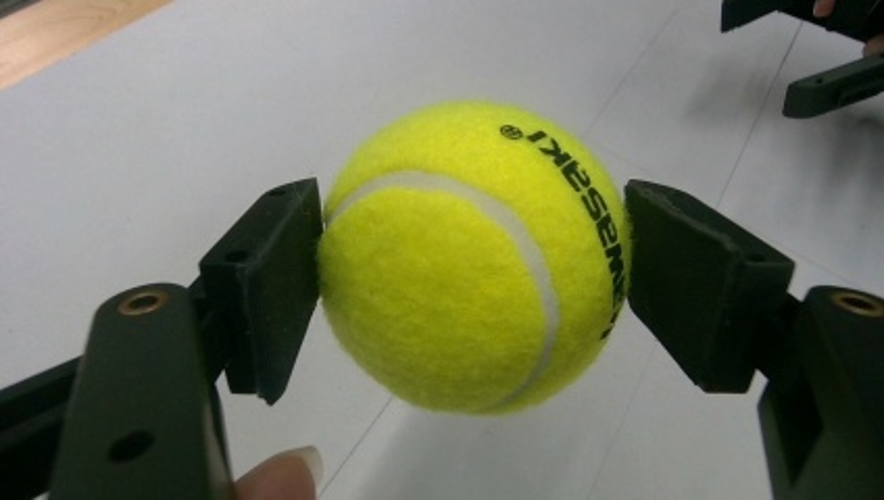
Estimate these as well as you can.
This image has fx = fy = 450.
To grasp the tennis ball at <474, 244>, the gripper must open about 66 mm.
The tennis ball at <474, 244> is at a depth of 82 mm.
